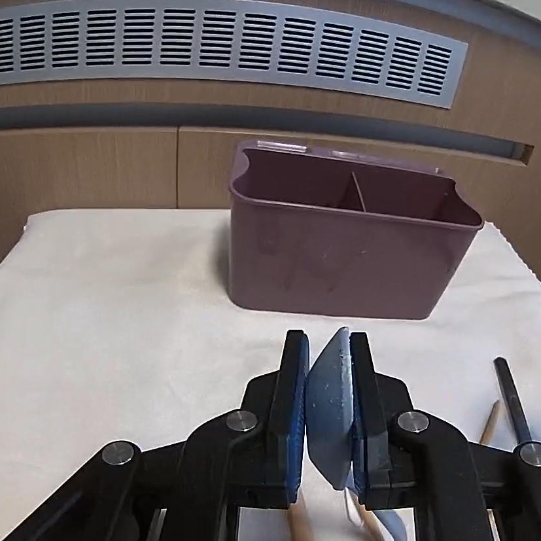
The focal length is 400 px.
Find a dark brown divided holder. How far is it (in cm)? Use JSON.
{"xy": [331, 231], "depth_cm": 27.1}
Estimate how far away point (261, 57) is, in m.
0.350
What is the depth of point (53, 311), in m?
0.265
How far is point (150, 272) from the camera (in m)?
0.326
